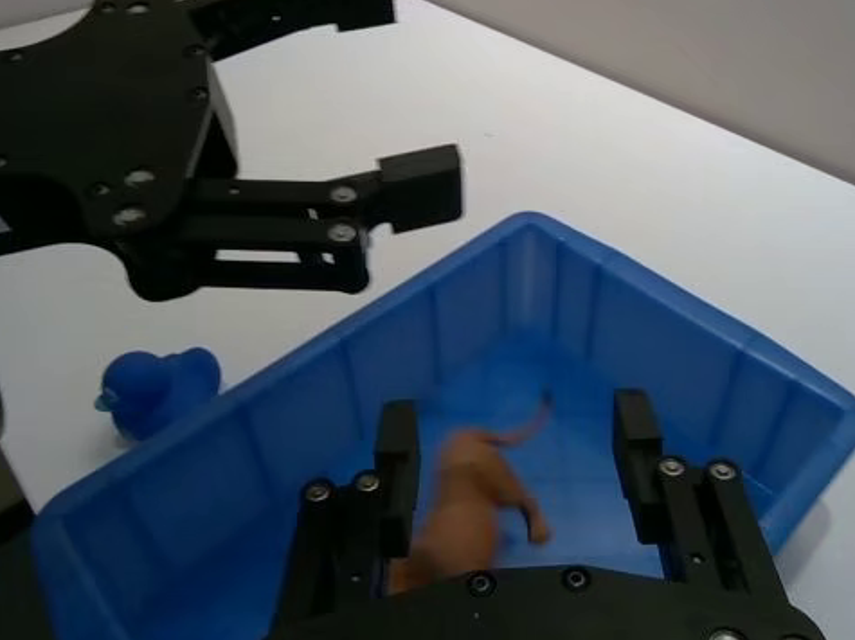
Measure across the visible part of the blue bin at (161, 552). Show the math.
Actual span: about 27.2 cm
Edges: (38, 518), (788, 350)
Span in the image = sqrt((788 - 38)^2 + (518 - 350)^2) = 769 px
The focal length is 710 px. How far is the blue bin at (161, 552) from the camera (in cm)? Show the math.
Distance = focal length * actual span / span in the image = 710 * 27.2 / 769 = 25.1 cm
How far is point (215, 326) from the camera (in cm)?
39.9
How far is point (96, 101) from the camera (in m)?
0.160
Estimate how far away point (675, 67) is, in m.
0.572
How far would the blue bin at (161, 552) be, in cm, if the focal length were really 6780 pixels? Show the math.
Distance = focal length * actual span / span in the image = 6780 * 27.2 / 769 = 239.8 cm
